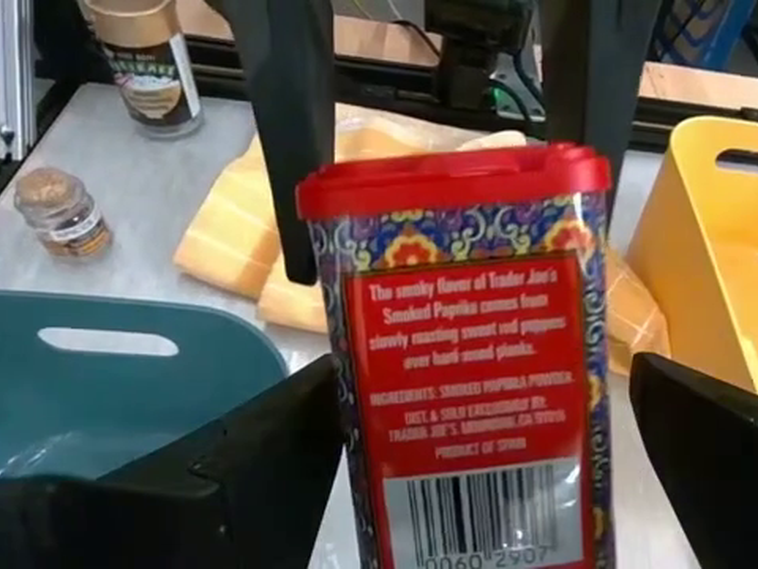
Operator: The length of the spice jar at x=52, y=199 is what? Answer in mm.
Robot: 63 millimeters
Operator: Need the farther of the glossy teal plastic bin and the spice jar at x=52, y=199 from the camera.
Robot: The spice jar
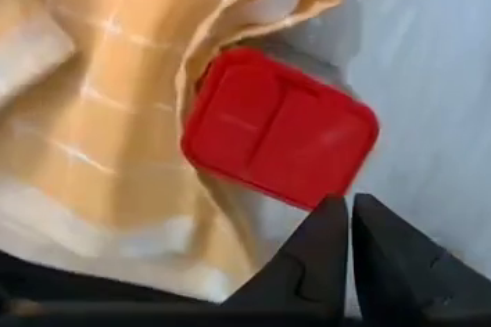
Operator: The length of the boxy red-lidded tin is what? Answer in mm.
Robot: 62 millimeters
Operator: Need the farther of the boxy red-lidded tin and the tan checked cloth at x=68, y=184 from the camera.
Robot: The tan checked cloth
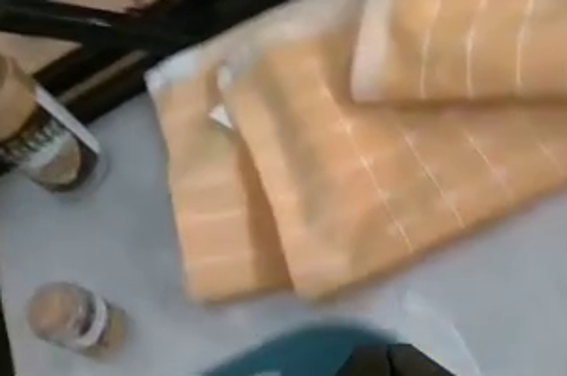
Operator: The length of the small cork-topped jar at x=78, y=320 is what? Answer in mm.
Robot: 65 millimeters
